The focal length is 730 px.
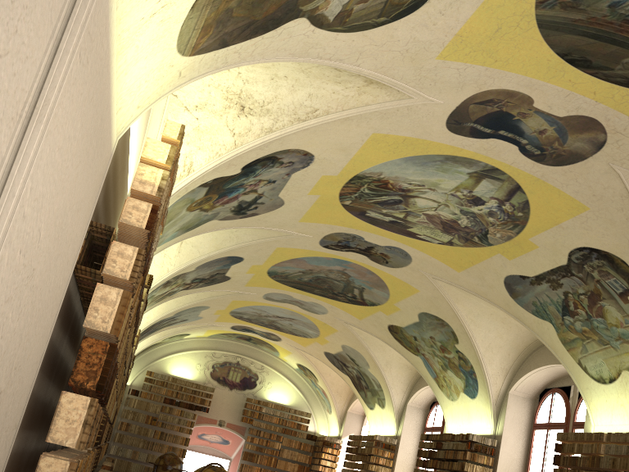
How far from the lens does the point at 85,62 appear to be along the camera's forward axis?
4.53 m

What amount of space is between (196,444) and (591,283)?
1087 inches

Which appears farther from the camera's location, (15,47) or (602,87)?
(602,87)

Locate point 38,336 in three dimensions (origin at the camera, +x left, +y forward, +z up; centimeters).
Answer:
(226, 596, -82)

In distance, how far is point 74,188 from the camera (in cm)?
555

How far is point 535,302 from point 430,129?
657 centimetres

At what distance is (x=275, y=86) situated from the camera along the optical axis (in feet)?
35.7

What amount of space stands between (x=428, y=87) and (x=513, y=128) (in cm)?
185

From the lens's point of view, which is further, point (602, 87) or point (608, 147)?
point (608, 147)

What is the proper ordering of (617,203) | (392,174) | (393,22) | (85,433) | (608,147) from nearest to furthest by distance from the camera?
(85,433) < (393,22) < (608,147) < (617,203) < (392,174)

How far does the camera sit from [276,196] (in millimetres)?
15051

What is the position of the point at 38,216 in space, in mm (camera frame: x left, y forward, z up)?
(1696, 4499, 117)

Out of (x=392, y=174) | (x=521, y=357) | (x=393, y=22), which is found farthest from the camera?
(x=521, y=357)

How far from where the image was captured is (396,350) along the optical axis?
82.8 ft

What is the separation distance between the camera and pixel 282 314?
28.6 meters

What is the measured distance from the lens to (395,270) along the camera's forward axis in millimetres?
19701

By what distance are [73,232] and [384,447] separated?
23.3 meters

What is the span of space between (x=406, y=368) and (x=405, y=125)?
1716cm

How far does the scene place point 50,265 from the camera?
548 centimetres

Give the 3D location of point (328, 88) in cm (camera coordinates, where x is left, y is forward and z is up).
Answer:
(-21, 1091, 218)

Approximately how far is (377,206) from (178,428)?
22468 mm

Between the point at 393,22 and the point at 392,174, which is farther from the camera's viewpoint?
the point at 392,174

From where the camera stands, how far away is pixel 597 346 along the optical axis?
15.8m
